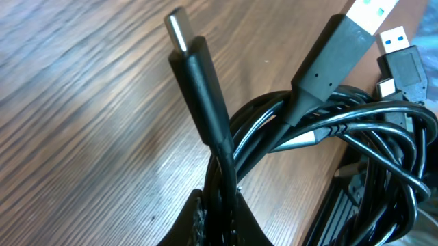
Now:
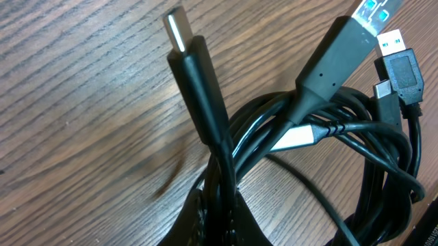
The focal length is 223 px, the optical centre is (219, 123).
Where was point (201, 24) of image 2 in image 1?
out of view
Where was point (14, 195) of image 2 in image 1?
out of view
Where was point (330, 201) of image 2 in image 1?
hidden
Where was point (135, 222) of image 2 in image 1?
[90, 174]
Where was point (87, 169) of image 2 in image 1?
[10, 127]
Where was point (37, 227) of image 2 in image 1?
out of view
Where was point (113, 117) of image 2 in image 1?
[25, 61]
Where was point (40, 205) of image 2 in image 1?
out of view
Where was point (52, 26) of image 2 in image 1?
out of view
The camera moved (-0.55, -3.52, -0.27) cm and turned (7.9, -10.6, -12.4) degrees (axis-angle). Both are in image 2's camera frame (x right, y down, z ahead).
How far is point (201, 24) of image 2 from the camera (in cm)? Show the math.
In image 1: out of view, so can't triangulate
Estimated depth ≈ 18.5 cm
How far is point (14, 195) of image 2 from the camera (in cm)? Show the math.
In image 1: out of view, so can't triangulate
Estimated depth ≈ 14.3 cm
